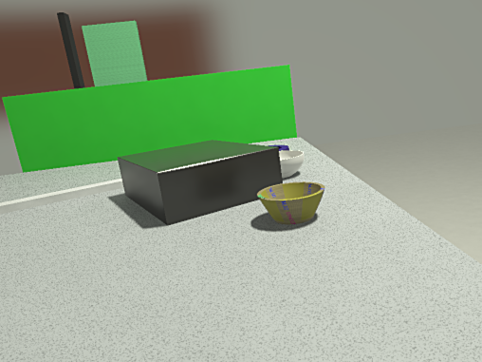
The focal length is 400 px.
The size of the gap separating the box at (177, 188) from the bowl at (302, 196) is 2.6 inches.
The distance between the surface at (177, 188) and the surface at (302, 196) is 6.2 inches.
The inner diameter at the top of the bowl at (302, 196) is 2.8 inches.
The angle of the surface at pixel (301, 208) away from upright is 26 degrees.
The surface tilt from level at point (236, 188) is 90 degrees.
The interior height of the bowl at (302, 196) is 1.1 inches.
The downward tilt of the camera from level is 12 degrees.
